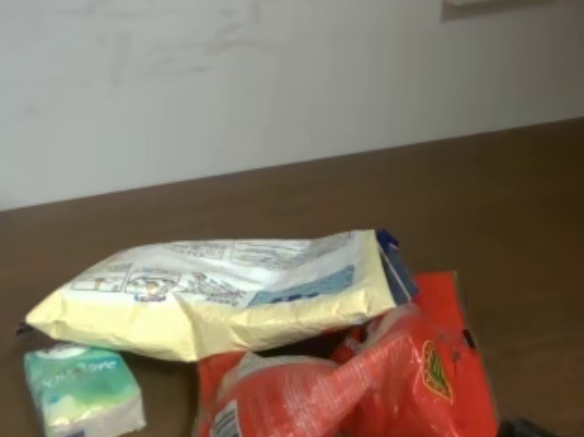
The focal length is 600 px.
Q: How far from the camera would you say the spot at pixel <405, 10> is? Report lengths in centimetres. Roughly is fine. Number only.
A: 63
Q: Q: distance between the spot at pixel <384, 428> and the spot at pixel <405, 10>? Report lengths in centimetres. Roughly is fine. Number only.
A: 47
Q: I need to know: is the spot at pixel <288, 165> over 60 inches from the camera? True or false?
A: False.
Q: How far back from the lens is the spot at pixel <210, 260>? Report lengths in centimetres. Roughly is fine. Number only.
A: 39
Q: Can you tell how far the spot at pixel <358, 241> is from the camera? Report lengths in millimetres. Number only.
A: 386
